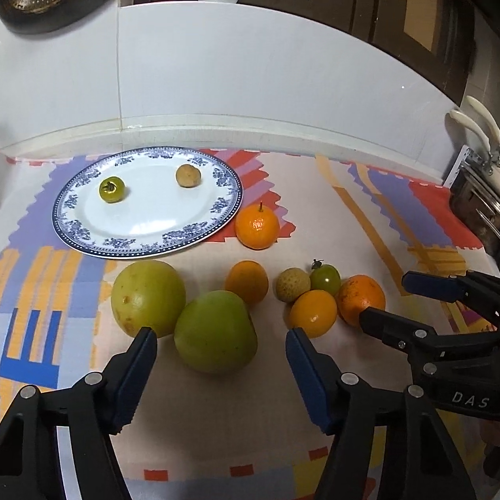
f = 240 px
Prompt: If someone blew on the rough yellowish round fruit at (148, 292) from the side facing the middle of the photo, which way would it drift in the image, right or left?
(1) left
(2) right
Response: 1

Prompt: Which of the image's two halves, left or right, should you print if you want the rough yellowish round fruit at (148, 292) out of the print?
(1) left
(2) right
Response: 2

